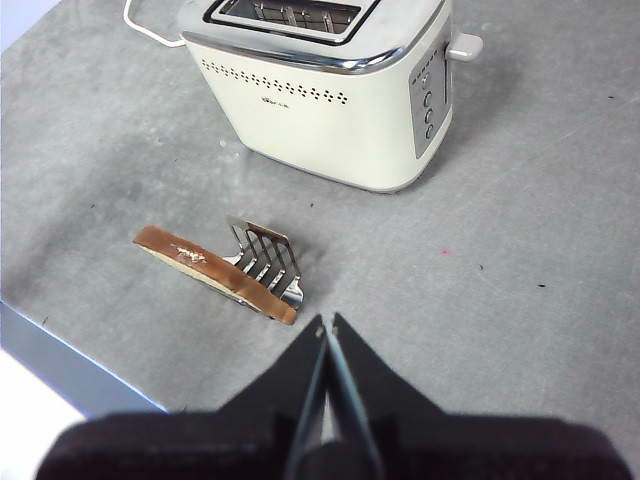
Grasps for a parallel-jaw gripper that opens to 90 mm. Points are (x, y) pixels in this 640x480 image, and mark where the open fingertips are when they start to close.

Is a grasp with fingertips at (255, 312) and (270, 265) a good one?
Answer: No

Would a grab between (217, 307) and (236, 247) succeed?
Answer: Yes

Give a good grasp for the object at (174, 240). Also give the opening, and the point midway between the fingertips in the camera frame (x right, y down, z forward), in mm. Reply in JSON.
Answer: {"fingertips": [[188, 290], [210, 243]], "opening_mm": 43, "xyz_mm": [-101, 22, 357]}

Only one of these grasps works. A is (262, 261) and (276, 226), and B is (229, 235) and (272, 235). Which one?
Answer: A

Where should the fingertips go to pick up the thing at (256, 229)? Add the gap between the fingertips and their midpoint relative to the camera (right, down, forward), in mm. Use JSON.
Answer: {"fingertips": [[251, 261], [273, 220]], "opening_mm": 50, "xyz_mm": [-67, 2, 461]}

